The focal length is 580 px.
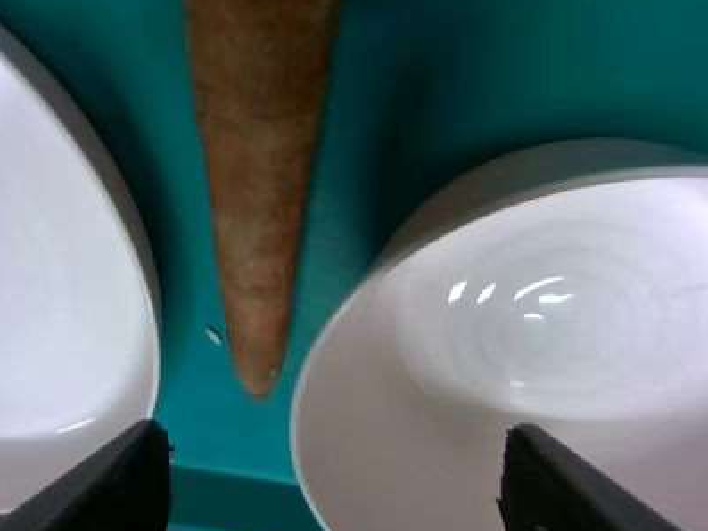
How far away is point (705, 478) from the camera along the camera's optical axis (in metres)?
0.149

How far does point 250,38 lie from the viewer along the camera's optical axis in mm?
99

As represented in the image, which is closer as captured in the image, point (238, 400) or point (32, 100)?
point (32, 100)

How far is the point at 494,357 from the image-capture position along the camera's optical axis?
0.511 feet

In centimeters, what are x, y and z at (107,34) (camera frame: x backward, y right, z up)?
(-12.7, -5.6, 5.2)

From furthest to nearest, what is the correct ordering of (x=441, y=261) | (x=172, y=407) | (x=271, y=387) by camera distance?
(x=172, y=407), (x=271, y=387), (x=441, y=261)

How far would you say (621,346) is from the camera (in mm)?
150

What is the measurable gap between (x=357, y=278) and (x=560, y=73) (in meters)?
0.068

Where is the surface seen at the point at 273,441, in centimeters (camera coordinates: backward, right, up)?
(-18.8, -2.6, -5.6)

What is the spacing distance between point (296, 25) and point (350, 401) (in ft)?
0.278

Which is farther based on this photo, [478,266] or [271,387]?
[271,387]

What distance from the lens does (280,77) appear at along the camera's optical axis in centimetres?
10.4

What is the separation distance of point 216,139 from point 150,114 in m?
0.033

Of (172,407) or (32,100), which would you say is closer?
(32,100)

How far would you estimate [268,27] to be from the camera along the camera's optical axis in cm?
9.8

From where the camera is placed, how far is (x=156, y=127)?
5.37 inches

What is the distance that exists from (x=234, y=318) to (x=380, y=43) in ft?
0.239

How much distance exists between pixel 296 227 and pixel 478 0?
61 millimetres

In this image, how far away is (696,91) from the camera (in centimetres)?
11.9

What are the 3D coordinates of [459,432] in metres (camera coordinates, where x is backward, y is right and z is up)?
(-0.162, 0.029, -0.046)

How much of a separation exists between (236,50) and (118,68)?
46 millimetres

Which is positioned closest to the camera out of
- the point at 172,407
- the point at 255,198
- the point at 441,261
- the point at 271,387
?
the point at 255,198

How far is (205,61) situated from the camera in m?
0.104
